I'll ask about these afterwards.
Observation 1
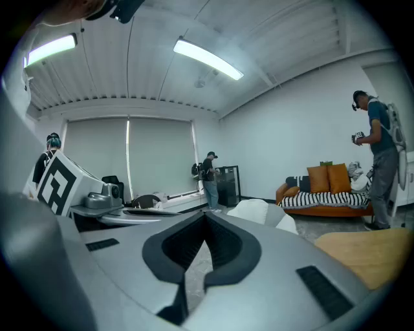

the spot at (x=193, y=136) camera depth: 9 feet.
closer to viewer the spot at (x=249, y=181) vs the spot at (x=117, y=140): The spot at (x=117, y=140).
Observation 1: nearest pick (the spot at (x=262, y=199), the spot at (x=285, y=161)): The spot at (x=285, y=161).
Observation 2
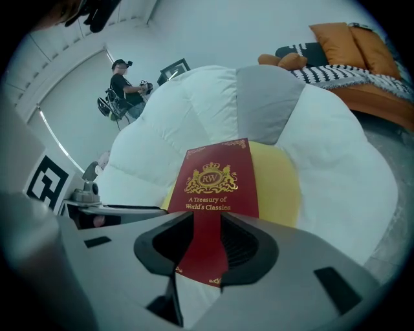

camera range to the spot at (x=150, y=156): 1 foot.
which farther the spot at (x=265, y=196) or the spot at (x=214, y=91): The spot at (x=214, y=91).
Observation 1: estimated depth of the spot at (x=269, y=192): 7 feet.
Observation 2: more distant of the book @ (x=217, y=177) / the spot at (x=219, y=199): The book @ (x=217, y=177).
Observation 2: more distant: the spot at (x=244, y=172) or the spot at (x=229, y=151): The spot at (x=229, y=151).
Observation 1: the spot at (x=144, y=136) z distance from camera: 7 feet.
